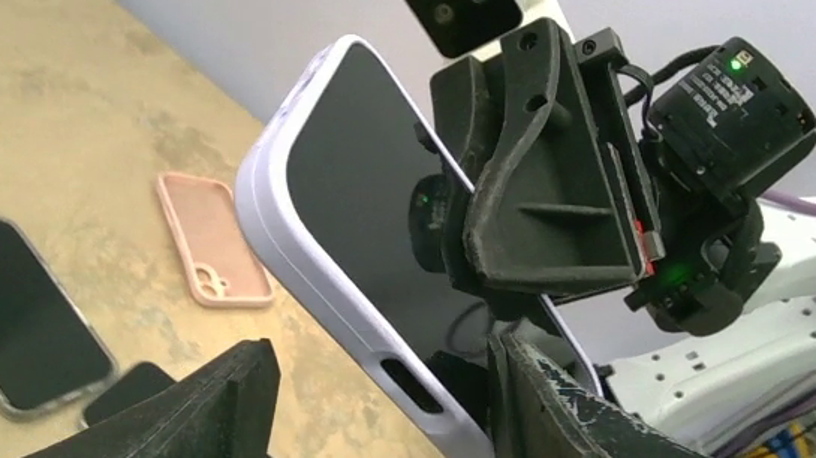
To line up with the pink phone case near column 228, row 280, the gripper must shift left.
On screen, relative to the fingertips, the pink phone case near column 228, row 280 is higher.
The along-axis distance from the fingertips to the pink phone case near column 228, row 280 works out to 26.9 cm.
